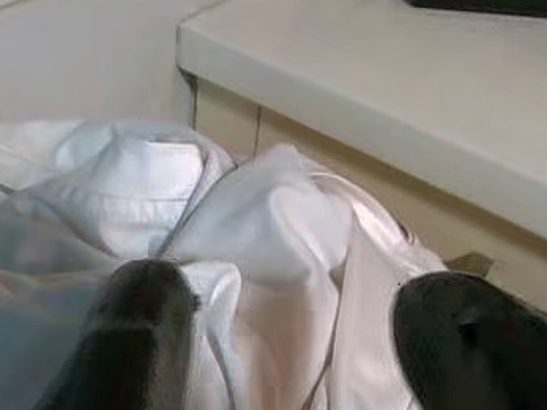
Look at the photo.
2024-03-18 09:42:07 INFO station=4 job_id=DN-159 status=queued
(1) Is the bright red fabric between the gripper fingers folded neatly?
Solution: No, it's white and crumpled.
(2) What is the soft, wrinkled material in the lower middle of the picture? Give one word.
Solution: Fabric
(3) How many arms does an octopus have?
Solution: An octopus has eight arms.
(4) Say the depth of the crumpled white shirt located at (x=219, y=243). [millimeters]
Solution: The camera is 186 millimetres from the crumpled white shirt located at (x=219, y=243).
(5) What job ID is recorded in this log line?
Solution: The job ID is DN-159.
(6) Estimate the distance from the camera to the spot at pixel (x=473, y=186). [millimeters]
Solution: About 422 millimetres.
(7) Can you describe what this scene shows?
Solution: Crumpled white fabric is bunched up beside a pale, flat-topped surface with a cream-colored side. Two dark gripper fingers reach in from the bottom of the view. Part of a black object shows at the top edge on the right.
